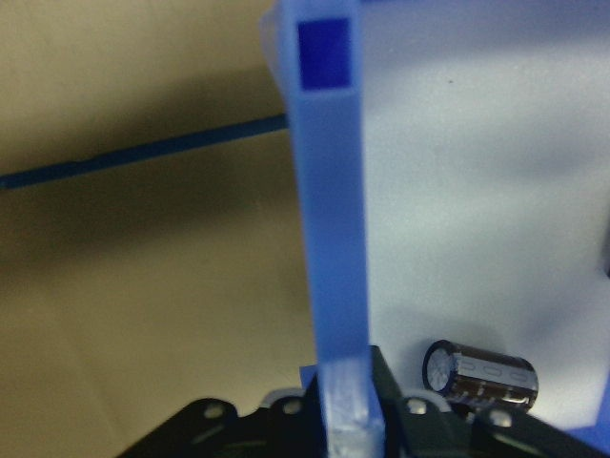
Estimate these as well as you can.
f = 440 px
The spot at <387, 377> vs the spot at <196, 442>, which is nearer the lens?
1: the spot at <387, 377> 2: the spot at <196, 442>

2

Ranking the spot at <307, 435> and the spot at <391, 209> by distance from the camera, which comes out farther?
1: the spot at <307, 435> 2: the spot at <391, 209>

2

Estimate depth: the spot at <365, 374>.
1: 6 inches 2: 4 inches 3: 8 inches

2

